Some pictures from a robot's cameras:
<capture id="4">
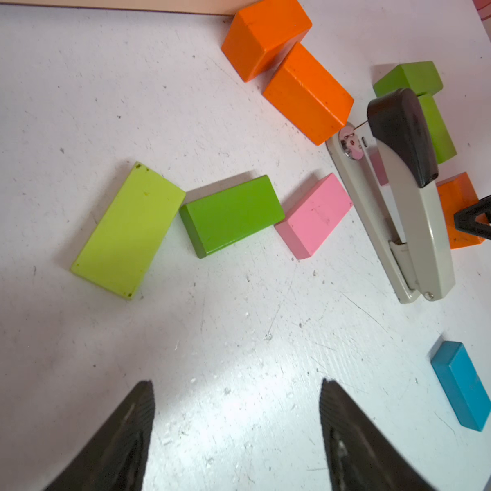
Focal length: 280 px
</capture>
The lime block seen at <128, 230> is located 8.5 cm from the end effector's fingertips.
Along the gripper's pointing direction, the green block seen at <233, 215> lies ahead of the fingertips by 8.6 cm.
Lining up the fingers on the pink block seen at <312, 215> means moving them 5.2 cm right and 1.9 cm up.
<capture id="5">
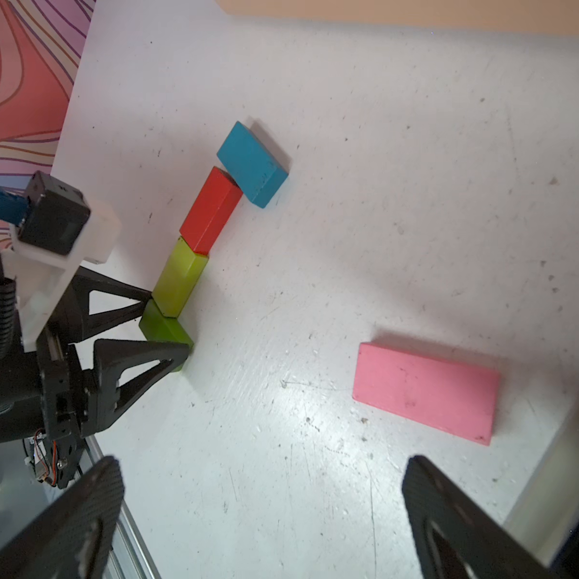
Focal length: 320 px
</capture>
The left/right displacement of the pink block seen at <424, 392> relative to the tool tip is 7.2 cm right.
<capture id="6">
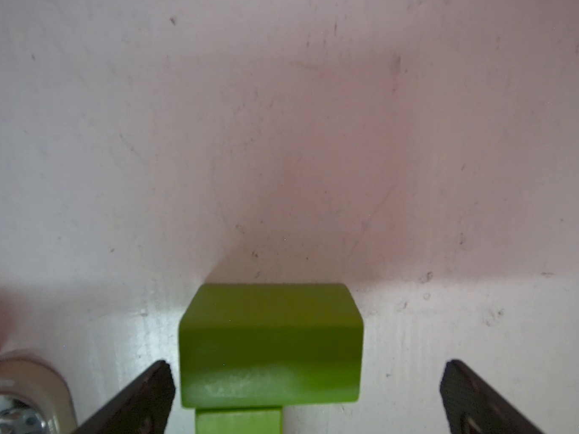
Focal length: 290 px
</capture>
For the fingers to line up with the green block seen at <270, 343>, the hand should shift 1.5 cm left.
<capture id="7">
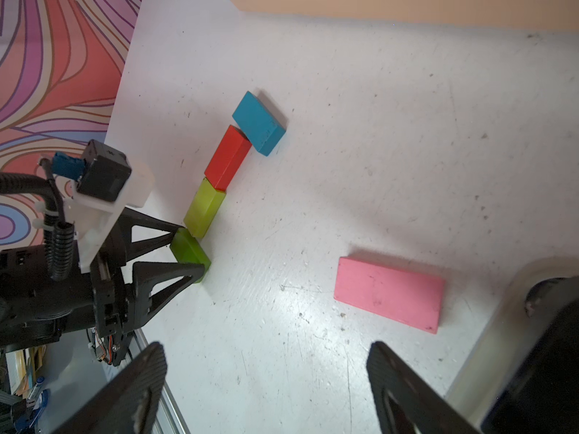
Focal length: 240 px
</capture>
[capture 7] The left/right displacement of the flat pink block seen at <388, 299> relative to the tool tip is 7.3 cm right.
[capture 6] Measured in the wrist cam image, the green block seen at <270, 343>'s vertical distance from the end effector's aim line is 0.9 cm up.
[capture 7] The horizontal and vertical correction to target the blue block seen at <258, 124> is 1.4 cm left and 5.7 cm up.
